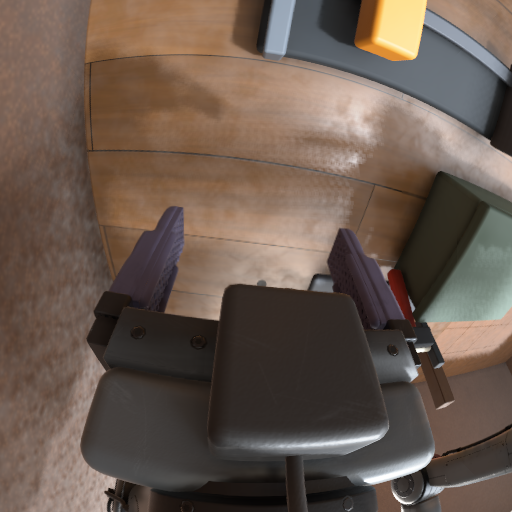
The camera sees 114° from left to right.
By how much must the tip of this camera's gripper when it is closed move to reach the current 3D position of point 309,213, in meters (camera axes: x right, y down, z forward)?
(0.081, -0.054, 0.235)

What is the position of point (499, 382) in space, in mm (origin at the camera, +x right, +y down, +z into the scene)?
(3955, 2054, 2434)

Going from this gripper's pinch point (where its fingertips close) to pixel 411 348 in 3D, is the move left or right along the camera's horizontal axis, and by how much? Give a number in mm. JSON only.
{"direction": "right", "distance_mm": 59}

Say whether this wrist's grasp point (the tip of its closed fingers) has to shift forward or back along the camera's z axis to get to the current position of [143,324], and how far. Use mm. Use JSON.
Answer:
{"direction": "back", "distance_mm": 90}

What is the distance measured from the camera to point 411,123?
0.293 meters

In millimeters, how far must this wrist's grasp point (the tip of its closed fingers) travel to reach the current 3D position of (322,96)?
247

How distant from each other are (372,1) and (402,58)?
67 millimetres

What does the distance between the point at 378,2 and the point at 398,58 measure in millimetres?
66

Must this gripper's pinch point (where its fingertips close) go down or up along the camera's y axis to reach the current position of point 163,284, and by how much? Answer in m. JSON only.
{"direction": "down", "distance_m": 0.027}

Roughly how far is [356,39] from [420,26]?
0.072 metres

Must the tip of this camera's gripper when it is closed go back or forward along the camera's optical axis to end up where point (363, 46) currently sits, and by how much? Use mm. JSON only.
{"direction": "forward", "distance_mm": 27}

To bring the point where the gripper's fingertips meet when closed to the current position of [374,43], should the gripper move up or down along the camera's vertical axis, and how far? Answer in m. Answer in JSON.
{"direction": "up", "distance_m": 0.186}

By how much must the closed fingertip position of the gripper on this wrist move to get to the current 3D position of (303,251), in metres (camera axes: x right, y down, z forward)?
(0.080, 0.005, 0.280)

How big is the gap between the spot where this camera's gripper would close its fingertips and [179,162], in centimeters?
24.8

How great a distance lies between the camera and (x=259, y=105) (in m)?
0.293

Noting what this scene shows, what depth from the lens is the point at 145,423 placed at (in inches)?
1.78

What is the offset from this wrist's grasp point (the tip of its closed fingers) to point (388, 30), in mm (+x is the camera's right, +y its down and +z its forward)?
(119, -195, -10)

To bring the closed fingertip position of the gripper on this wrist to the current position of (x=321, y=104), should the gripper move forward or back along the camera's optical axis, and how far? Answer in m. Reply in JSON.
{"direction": "forward", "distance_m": 0.132}

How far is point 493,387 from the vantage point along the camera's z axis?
7.799ft

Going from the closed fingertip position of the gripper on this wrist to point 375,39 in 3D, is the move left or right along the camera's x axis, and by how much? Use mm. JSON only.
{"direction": "right", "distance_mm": 107}
